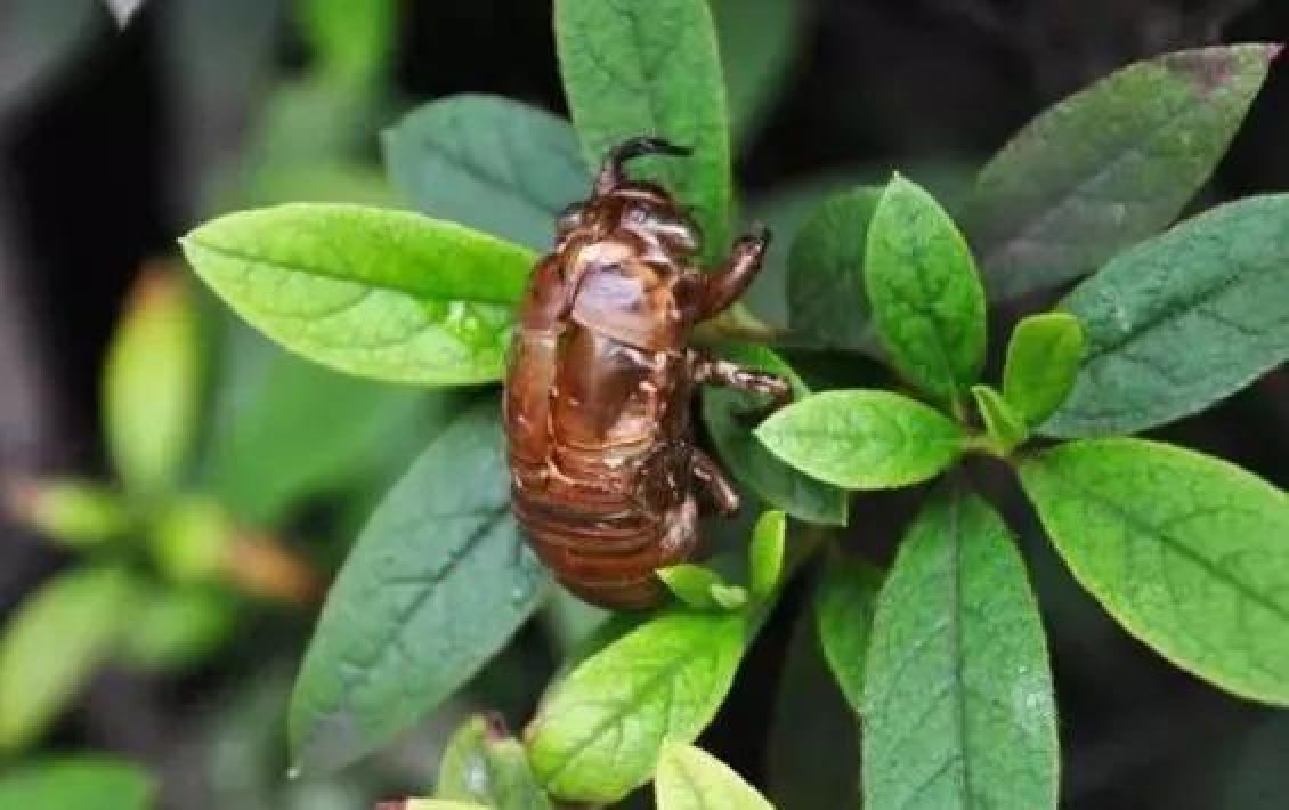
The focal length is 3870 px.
What's the camera's distance to the green leaf @ (418, 598)? Tell me briefly.
Answer:
About 27.4 cm.
Quick check: how far is the green leaf @ (418, 598) from point (1196, 284)? Tell me briefly.
Answer:
I get 6.0 cm.
depth of the glossy brown shell @ (619, 389)
Tell me briefly.
Answer:
I'd say 26.0 cm.
Where along the depth axis is point (1249, 309), counting from the camera? Tell me briefly.
Answer:
25.0 cm.
Depth estimate for point (1253, 347), please. Tell me briefly.
Answer:
It's about 25.0 cm away.
More than 10 cm between the camera and point (879, 464)? Reply YES or NO.
Answer:
YES.
